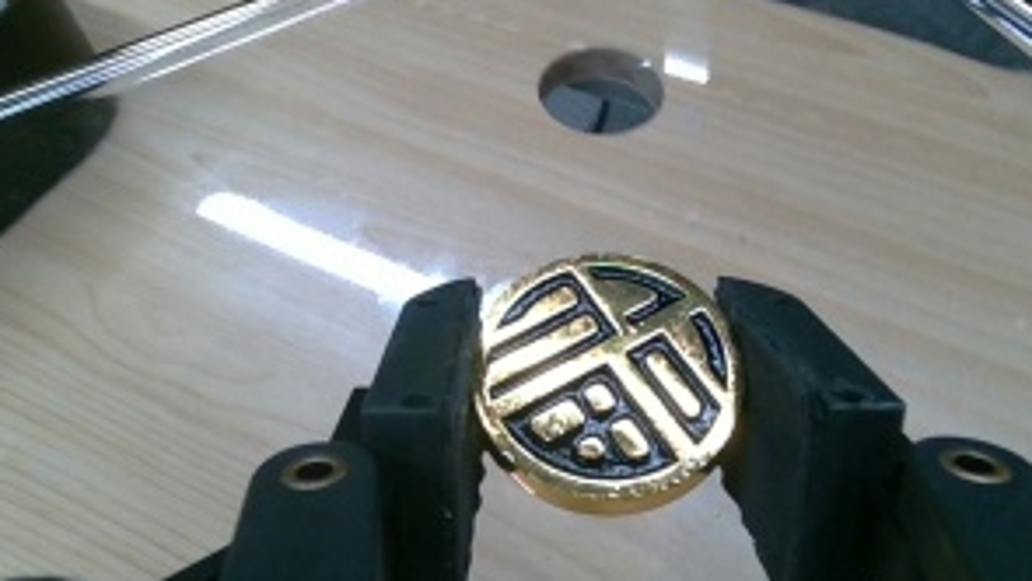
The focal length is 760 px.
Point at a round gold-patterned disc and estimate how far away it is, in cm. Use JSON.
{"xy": [606, 390], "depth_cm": 8.4}
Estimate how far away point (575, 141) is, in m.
0.29
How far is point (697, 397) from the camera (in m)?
0.08
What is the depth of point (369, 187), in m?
0.28
